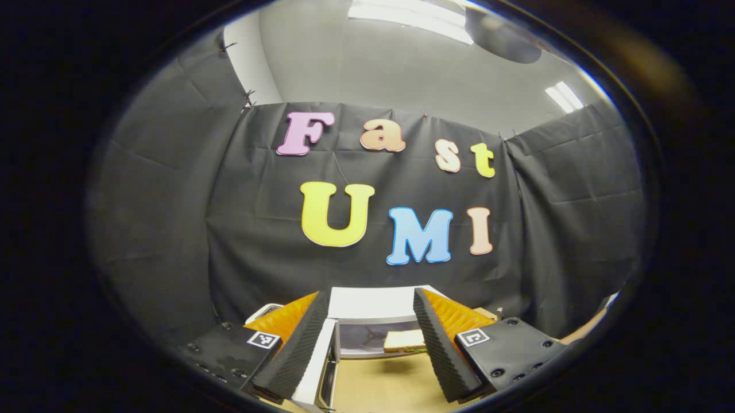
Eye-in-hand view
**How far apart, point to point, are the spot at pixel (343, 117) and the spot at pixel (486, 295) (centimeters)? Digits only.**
151.2

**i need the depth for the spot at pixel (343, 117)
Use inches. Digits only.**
38.6

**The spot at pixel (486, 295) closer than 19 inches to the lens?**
No

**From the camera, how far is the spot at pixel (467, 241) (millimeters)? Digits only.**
913

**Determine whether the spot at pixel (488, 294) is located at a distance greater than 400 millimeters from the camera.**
Yes

